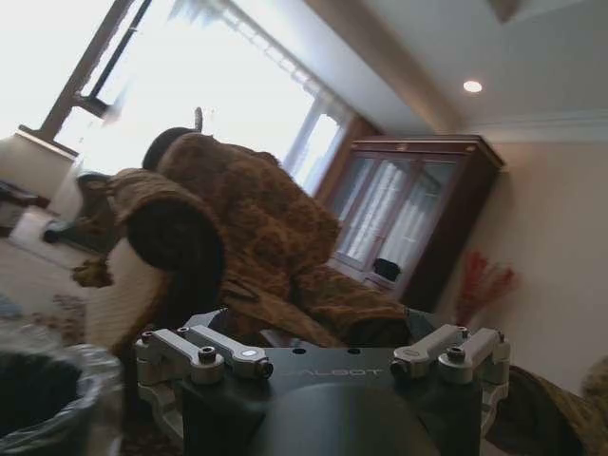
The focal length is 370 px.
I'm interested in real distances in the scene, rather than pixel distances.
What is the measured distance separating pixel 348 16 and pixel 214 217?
2.56 meters

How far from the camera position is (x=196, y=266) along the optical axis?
1.04m

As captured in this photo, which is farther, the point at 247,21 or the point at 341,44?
the point at 247,21

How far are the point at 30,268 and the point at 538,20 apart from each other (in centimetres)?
307.2

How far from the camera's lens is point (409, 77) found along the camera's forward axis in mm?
3250

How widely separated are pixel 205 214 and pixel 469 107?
3.12m

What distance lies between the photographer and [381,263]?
3083 millimetres

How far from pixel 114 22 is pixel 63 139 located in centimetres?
106.5

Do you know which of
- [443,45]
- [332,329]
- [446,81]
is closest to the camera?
[332,329]

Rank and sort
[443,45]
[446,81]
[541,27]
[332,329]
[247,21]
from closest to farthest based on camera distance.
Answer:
1. [332,329]
2. [541,27]
3. [443,45]
4. [446,81]
5. [247,21]

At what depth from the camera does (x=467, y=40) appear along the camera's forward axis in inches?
102.00

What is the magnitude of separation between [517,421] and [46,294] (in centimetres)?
198.9

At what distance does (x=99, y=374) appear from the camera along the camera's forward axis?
1.123 ft

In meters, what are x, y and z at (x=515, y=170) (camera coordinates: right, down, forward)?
(1.726, -0.478, 2.943)

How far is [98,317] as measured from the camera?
4.002 feet

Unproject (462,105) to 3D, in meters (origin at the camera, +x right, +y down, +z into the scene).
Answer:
(1.487, -1.136, 3.366)

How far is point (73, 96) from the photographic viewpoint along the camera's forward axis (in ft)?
9.93

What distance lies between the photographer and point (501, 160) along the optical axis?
2.96 metres

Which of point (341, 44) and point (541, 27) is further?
point (341, 44)

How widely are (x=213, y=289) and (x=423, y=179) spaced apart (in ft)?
8.23

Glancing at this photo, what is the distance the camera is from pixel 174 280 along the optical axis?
3.396ft

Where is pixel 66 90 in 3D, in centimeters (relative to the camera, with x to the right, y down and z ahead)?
(-188.7, -113.8, 299.8)

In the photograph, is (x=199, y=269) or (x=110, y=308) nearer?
(x=199, y=269)
